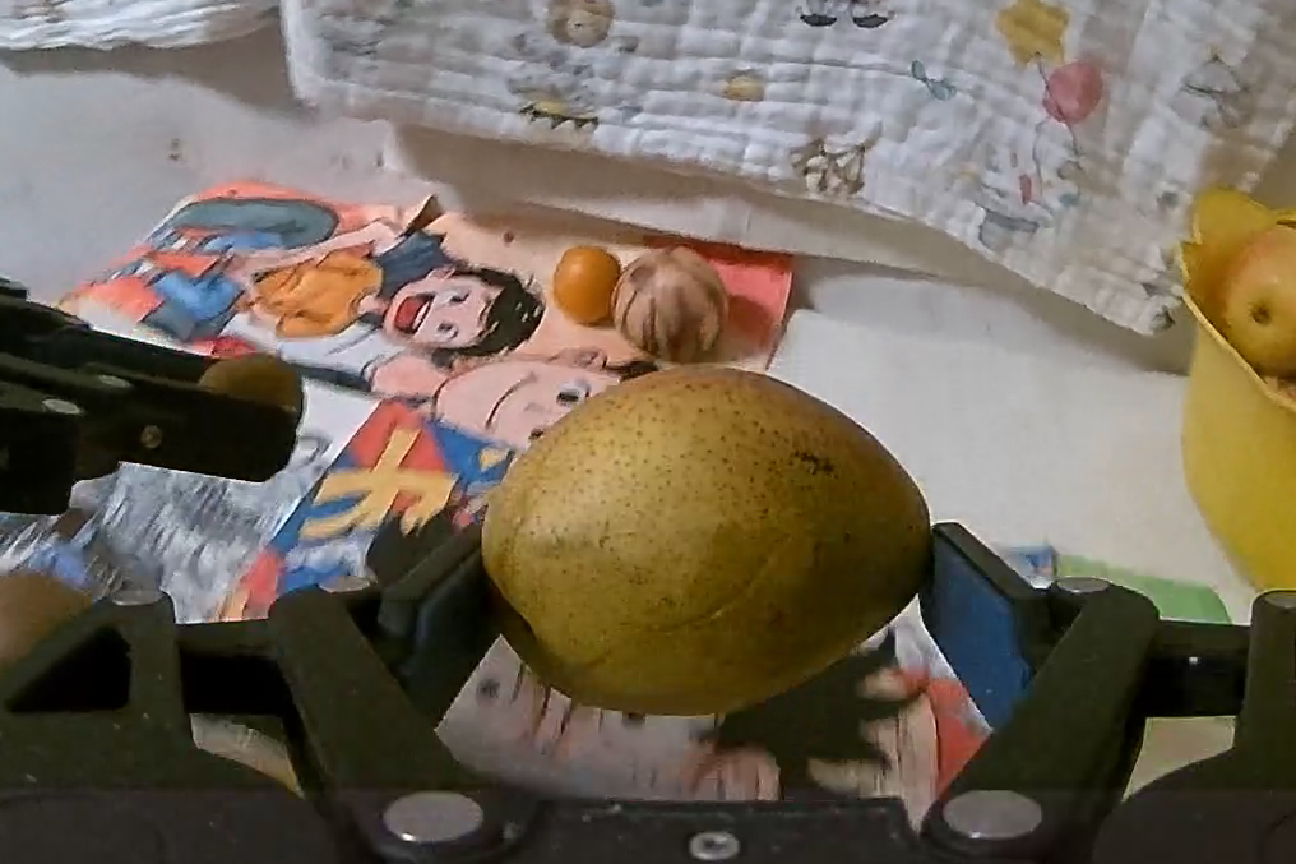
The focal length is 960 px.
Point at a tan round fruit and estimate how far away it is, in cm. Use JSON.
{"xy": [670, 304], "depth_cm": 40.5}
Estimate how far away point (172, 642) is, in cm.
7.6
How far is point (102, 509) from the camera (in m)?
0.308
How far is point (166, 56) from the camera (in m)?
0.522
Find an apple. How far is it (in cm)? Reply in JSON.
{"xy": [1273, 295], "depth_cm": 30.5}
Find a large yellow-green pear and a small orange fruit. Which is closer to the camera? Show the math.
Large yellow-green pear: at (706, 537), depth ≈ 11.2 cm
Small orange fruit: at (587, 282), depth ≈ 43.8 cm
Depths: 11.2 < 43.8
Closer: large yellow-green pear
